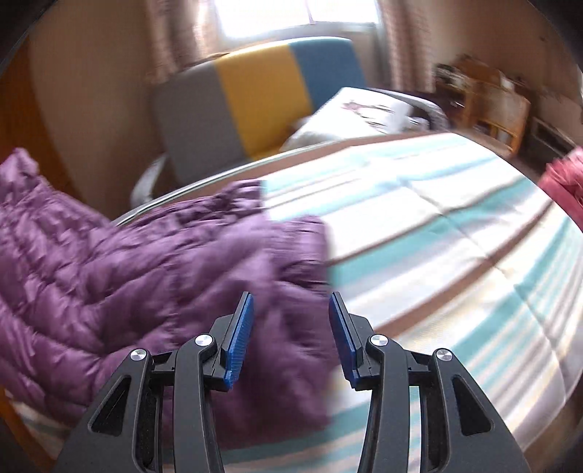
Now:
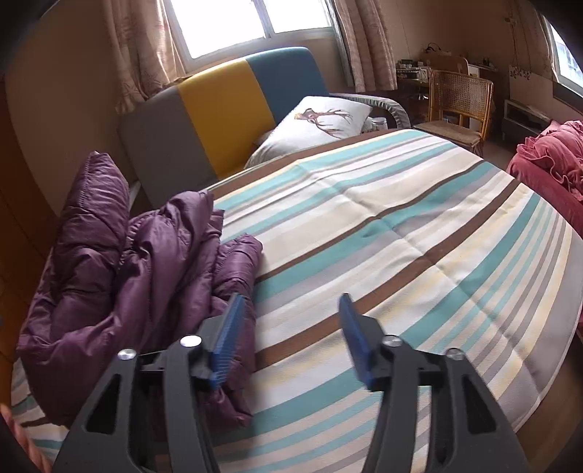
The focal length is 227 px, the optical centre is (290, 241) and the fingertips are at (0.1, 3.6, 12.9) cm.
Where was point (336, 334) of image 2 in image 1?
[420, 326]
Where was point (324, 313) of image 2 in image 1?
[406, 304]
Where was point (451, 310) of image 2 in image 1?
[510, 310]
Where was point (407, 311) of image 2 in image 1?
[477, 308]
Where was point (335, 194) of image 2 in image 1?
[399, 185]
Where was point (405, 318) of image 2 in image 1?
[476, 314]
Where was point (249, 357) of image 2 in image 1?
[329, 348]
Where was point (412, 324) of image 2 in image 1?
[481, 321]
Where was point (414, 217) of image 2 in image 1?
[473, 219]
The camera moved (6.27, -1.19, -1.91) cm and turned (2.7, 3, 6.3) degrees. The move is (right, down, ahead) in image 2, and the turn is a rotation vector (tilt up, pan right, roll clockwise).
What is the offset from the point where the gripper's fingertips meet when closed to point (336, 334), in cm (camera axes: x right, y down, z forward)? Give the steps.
Match in image 1: (420, 326)
Lens distortion: too large to triangulate
Estimated depth ≈ 16.9 cm
Right of the camera ≈ 3.7 cm
Down from the camera ≈ 7.4 cm
Offset = (right, down, depth) − fingertips = (3.7, 7.4, 16.9) − (0.1, 3.6, 12.9) = (3.6, 3.8, 4.0) cm
Between the fingers? no
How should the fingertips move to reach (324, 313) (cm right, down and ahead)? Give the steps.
Match in image 1: (406, 304)
Lens distortion: too large to triangulate
Estimated depth ≈ 18.7 cm
Right of the camera ≈ 2.9 cm
Down from the camera ≈ 6.2 cm
Offset = (right, down, depth) − fingertips = (2.9, 6.2, 18.7) − (0.1, 3.6, 12.9) = (2.8, 2.6, 5.8) cm
Between the fingers? no
